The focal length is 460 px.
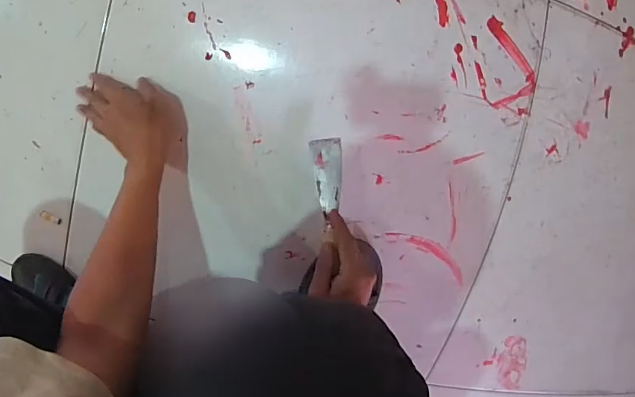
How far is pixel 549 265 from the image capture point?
0.676 m

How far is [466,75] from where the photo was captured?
0.584 meters

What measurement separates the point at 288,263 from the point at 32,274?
40.4 cm

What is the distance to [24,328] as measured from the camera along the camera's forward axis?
0.326 metres

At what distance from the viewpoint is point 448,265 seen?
65.5 cm

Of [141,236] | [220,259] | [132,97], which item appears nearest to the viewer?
[141,236]

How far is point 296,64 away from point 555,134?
1.319ft

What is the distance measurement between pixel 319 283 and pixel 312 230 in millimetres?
93

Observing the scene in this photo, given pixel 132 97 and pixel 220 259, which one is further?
pixel 220 259

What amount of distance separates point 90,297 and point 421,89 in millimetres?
462

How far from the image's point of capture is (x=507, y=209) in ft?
2.096

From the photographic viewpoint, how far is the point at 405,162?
1.999 feet

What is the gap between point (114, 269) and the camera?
40.1cm

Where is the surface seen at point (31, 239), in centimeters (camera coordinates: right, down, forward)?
(-43.5, 7.9, 61.4)

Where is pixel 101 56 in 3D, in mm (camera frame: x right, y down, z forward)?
(-289, -192, 549)

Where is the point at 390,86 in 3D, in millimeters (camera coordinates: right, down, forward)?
(98, -140, 580)

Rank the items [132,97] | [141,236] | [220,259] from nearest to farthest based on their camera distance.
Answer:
[141,236], [132,97], [220,259]

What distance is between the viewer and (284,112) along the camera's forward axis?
1.916ft

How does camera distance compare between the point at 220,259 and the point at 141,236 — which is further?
the point at 220,259

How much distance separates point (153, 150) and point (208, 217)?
0.158 meters

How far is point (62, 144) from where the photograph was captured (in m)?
0.582

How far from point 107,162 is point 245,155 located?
0.198m
